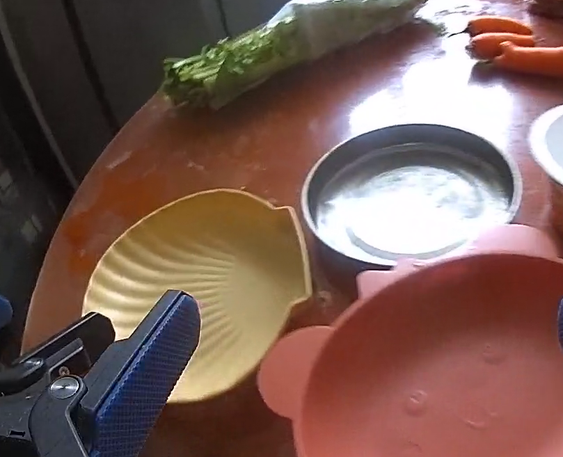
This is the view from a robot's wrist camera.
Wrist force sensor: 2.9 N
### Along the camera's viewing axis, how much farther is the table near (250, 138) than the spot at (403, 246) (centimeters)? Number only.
14.4

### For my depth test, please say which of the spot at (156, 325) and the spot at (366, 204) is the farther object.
spot at (366, 204)

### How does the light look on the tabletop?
Bright, with strong glare

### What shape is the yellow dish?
It is shaped like a scallop shell with fanned ridges.

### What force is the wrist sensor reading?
The wrist force sensor reads 2.9 N.

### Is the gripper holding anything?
No, it doesn't appear to be holding anything.

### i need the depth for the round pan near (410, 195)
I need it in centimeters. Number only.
28.1

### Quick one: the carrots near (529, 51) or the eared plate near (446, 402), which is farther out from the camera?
carrots

